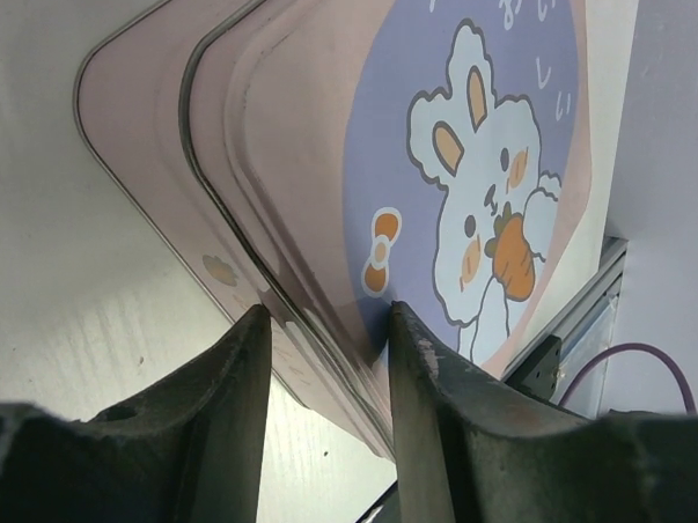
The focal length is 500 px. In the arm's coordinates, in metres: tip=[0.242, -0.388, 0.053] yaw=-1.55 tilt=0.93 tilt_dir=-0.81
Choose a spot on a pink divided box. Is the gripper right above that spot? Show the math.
Pink divided box: pixel (335, 116)
Where the gripper would land: (236, 274)
Offset right in the picture: about -0.013 m (as if seen from straight overhead; perspective puts the point's pixel right of the landing spot)
Offset up in the picture: about 0.058 m
Picture right, in the arm's axes = (cos(yaw), sin(yaw)) = (cos(-1.55), sin(-1.55)) = (0.021, -1.000)
Picture up, in the arm's axes = (-sin(yaw), cos(yaw)) = (1.000, 0.021)
Move = offset right * picture right + offset up * picture up = -0.013 * (0.021, -1.000) + 0.058 * (1.000, 0.021) = (0.058, 0.014) m
Target = tip + move = (0.242, -0.388) + (0.058, 0.014) = (0.300, -0.374) m
Distance to move = sqrt(0.058^2 + 0.014^2) = 0.060 m
Lined up (within 0.02 m)? 0.060 >= 0.02, so no
